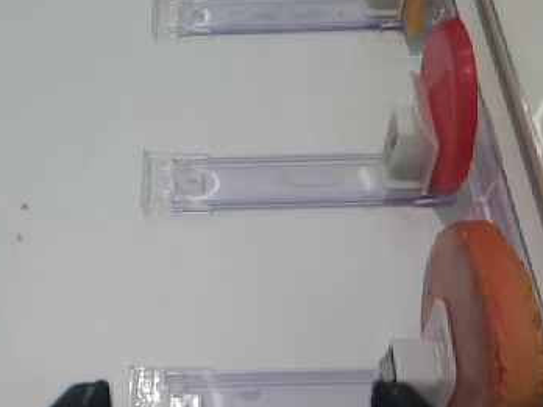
(1) Compute the norm of the vector from point column 369, row 368 to the red tomato slice at column 448, row 127. A rough figure will do.
Solution: The 3D distance between point column 369, row 368 and the red tomato slice at column 448, row 127 comes to 12 cm.
(2) How long would a straight line from point column 518, row 206 to point column 412, row 189 be? A rough figure will do.
Solution: Taking depth into account, point column 518, row 206 and point column 412, row 189 are 5 cm apart.
(3) Guess how far the red tomato slice at column 448, row 127 is from the lens. A rough figure will do.
Solution: From the viewpoint of this photo, the red tomato slice at column 448, row 127 is 36 cm away.
(4) How much farther from the camera is point column 437, row 219 than point column 369, row 368? A rough figure will do.
Solution: The additional distance from the camera to point column 437, row 219, beyond point column 369, row 368, is 5 cm.
(5) Point column 518, row 206 or point column 167, row 370: which one is farther away from the camera?
Solution: From the camera's viewpoint, the farther of point column 518, row 206 and point column 167, row 370 is point column 518, row 206.
(6) Distance from camera: which is greater, point column 286, row 354 or point column 412, row 189?
Solution: Of point column 286, row 354 and point column 412, row 189, the one farther from the camera is point column 412, row 189.
(7) Point column 481, row 13 — depth? A rough figure will do.
Solution: Point column 481, row 13 lies at roughly 48 cm from the camera.
